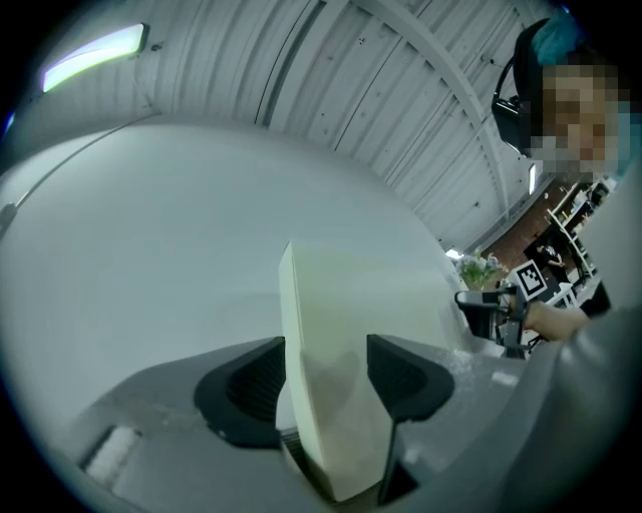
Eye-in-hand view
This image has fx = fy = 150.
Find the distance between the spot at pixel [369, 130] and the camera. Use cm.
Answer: Approximately 111.6 cm.
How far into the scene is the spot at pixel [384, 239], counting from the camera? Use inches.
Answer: It's about 19.1 in away.
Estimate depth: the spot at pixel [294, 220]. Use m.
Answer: Looks like 0.344 m.
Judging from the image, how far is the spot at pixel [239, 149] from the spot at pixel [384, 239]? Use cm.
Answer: ~66.4 cm
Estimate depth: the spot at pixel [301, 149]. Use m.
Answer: It's roughly 0.781 m from the lens.
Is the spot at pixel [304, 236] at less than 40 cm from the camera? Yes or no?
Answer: yes
